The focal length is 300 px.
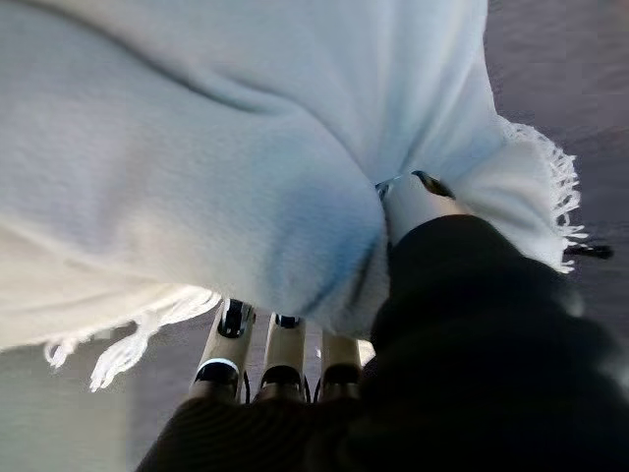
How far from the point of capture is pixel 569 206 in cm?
58.9

